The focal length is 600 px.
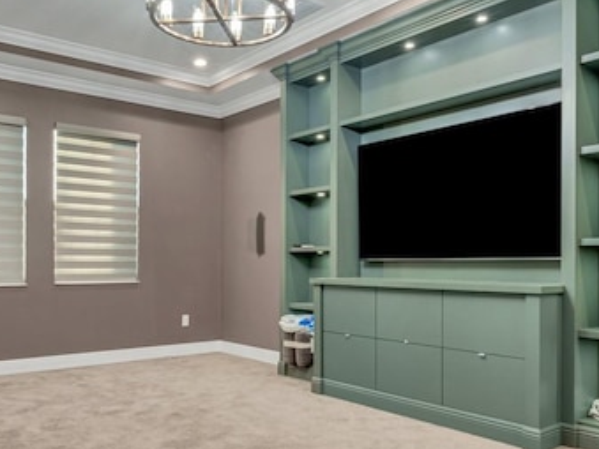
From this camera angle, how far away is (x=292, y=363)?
489cm

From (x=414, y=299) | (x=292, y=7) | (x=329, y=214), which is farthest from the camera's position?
(x=329, y=214)

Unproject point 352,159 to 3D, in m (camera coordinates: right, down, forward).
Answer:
(0.39, -0.48, 4.73)

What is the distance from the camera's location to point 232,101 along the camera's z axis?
630 centimetres

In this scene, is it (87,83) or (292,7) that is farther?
(87,83)

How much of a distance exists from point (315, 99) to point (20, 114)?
2.57 metres

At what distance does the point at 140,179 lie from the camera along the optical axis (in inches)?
231

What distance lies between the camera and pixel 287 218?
5.13 meters

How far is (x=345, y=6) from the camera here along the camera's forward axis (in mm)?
4458

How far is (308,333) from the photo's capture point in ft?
15.5

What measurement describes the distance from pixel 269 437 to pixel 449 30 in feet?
9.26

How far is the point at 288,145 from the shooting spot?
204 inches

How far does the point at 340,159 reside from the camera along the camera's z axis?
15.3 feet

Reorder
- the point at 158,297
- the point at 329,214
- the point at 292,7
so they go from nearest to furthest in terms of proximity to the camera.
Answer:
1. the point at 292,7
2. the point at 329,214
3. the point at 158,297

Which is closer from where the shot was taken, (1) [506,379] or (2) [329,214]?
(1) [506,379]

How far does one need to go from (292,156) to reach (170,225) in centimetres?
163

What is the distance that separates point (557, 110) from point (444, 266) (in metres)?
1.21

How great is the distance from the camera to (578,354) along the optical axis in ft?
10.6

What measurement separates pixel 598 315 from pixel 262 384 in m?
2.38

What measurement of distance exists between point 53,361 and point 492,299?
12.3 feet

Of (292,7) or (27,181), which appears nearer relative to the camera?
(292,7)

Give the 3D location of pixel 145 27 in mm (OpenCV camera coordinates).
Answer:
(-1203, -1515, 4693)

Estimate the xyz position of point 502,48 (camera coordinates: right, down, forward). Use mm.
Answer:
(1249, -1083, 4000)
